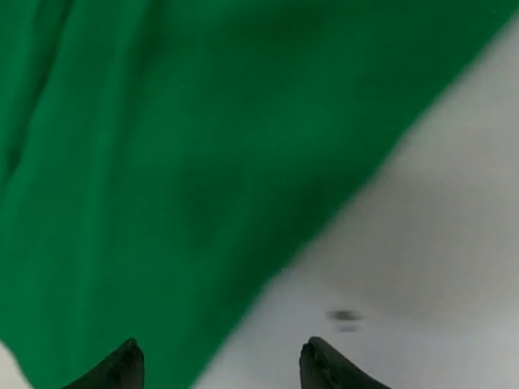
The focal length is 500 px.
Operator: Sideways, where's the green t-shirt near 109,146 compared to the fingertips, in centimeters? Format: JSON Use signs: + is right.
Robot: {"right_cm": -4}
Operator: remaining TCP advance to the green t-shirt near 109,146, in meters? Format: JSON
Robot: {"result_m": 0.08}
